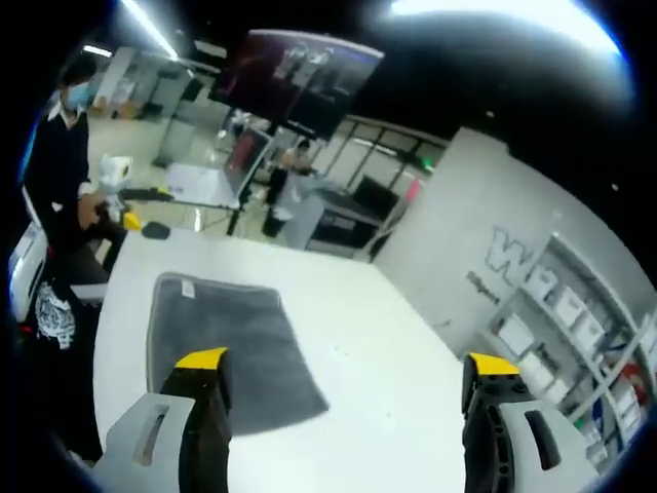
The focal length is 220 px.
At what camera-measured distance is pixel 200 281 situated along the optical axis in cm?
45.3

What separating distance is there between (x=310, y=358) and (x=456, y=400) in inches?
21.73

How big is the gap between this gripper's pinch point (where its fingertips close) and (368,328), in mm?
616

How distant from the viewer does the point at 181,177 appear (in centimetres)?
58.8

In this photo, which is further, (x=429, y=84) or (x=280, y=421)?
(x=429, y=84)

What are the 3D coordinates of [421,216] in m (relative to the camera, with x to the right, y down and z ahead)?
(1.059, -0.533, 2.738)

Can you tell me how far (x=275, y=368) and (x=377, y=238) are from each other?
269.1cm

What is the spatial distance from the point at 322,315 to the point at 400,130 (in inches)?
168.13

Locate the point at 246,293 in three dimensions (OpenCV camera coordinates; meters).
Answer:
(-0.242, 0.094, 0.513)

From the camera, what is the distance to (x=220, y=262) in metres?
0.574

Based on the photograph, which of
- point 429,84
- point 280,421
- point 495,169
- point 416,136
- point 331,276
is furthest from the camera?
point 416,136

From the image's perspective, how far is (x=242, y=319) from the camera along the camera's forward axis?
1.442 feet

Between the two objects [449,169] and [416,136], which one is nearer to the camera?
[449,169]

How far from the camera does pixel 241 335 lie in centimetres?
40.6

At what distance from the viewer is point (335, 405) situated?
391 mm

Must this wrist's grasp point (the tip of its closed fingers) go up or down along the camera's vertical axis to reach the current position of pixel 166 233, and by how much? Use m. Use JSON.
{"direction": "up", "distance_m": 0.123}

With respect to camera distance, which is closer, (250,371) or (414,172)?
(250,371)

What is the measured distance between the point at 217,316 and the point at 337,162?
5.224 metres

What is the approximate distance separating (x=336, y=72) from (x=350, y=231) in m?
2.284

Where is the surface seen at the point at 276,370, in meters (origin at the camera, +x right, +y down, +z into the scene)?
(-0.131, 0.230, 0.384)

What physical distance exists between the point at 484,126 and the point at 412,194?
4.957ft

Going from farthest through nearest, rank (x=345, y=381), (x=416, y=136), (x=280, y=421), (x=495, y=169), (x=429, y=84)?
(x=416, y=136) → (x=429, y=84) → (x=495, y=169) → (x=345, y=381) → (x=280, y=421)

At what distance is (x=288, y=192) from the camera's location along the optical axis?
2.703 meters

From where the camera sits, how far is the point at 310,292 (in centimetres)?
71.0

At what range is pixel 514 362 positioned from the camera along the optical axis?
1350mm

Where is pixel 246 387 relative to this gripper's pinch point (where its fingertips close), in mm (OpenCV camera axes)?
(-184, 183, 189)

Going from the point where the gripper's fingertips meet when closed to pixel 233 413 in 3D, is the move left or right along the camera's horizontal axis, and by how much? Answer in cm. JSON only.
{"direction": "left", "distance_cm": 19.2}
